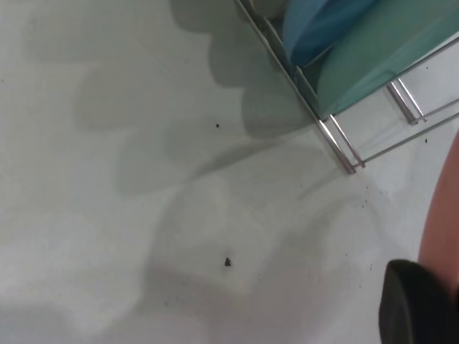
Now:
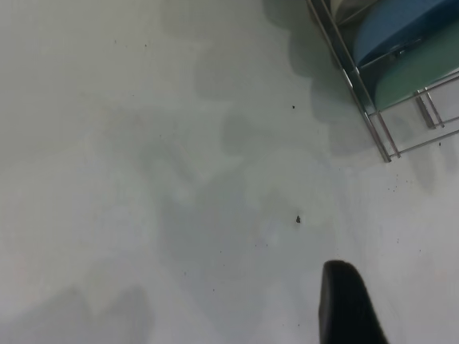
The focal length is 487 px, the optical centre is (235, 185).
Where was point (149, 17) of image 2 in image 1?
[10, 46]
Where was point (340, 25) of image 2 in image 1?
[272, 20]
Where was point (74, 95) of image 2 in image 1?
out of view
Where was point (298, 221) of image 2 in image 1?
[227, 264]
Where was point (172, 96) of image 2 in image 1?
[44, 136]
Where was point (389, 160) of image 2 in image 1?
[353, 172]
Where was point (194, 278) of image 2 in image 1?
out of view
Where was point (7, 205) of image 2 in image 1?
out of view
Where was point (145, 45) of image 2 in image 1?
[4, 80]
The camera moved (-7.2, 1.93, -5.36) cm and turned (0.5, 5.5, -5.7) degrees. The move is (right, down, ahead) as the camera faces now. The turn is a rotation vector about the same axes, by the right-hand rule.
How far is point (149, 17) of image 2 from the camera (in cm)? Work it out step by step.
Match in image 1: (10, 46)
Lens distortion: small
With the camera's turn undone = (10, 46) rotated by (-0.5, -5.5, 5.7) degrees = (-33, 19)
Disparity in x = -33 − 149 = -182 px
Pixels from centre = -33 − 235 = -268 px
Depth = (focal length × move right − pixels from centre × move ahead) / disparity = (487 × (-7.2) − (-268) × (-5.36)) / (-182) = (-3506.4 − 1436.48) / (-182) = -4942.88 / (-182) = 27.2 cm
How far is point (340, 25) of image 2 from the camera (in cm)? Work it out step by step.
Match in image 1: (272, 20)
Lens distortion: small
With the camera's turn undone = (272, 20) rotated by (-0.5, -5.5, 5.7) degrees = (241, 28)
Disparity in x = 241 − 340 = -99 px
Pixels from centre = 241 − 235 = 6 px
Depth = (focal length × move right − pixels from centre × move ahead) / disparity = (487 × (-7.2) − 6 × (-5.36)) / (-99) = (-3506.4 − (-32.16)) / (-99) = -3474.24 / (-99) = 35.1 cm
